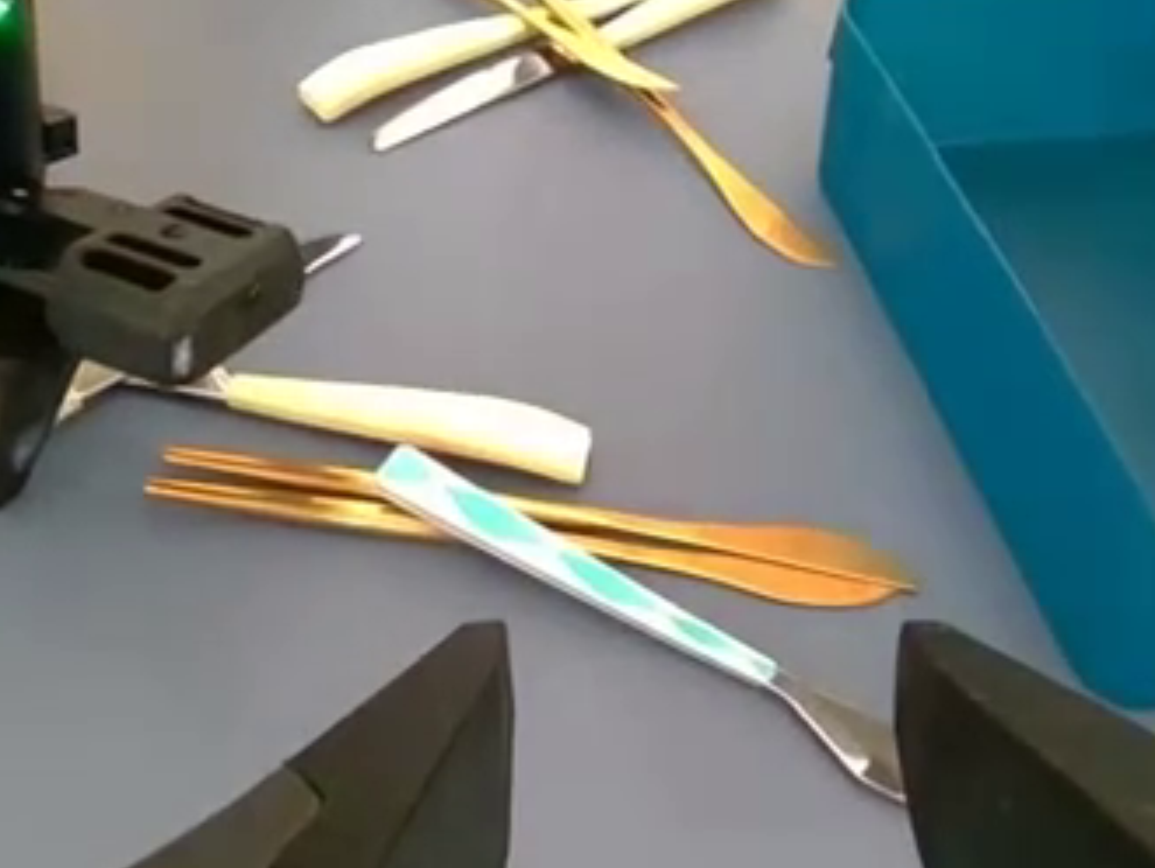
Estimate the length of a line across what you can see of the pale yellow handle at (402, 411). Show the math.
Real span ~ 10.8 cm
Edge pixels: (236, 375), (588, 452)
Span in the image = sqrt((588 - 236)**2 + (452 - 375)**2) = 360 px
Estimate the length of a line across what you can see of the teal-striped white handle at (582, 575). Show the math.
Real span ~ 12.0 cm
Edge pixels: (382, 464), (771, 680)
Span in the image = sqrt((771 - 382)**2 + (680 - 464)**2) = 445 px
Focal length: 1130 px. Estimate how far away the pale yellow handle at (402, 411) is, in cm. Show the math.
Depth = focal length * real span / span in the image = 1130 * 10.8 / 360 = 33.9 cm
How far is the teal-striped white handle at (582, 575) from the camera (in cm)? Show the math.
Depth = focal length * real span / span in the image = 1130 * 12.0 / 445 = 30.5 cm
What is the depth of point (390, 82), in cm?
42.5
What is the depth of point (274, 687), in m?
0.29
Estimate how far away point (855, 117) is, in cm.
37.8
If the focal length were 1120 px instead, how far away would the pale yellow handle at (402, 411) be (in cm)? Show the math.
Depth = focal length * real span / span in the image = 1120 * 10.8 / 360 = 33.6 cm
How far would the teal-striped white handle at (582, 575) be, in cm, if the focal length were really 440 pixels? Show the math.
Depth = focal length * real span / span in the image = 440 * 12.0 / 445 = 11.9 cm
